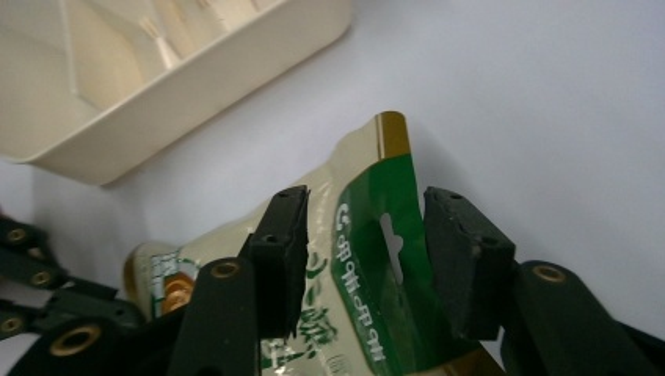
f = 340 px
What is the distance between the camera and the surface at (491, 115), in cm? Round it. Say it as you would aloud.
seventeen centimetres
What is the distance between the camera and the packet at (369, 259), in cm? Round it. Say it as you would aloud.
fourteen centimetres
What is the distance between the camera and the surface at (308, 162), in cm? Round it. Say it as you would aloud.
twenty centimetres
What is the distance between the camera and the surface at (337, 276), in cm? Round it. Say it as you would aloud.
fourteen centimetres
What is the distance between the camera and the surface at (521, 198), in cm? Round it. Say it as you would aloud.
fifteen centimetres
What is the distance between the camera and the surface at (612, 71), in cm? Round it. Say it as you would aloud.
sixteen centimetres
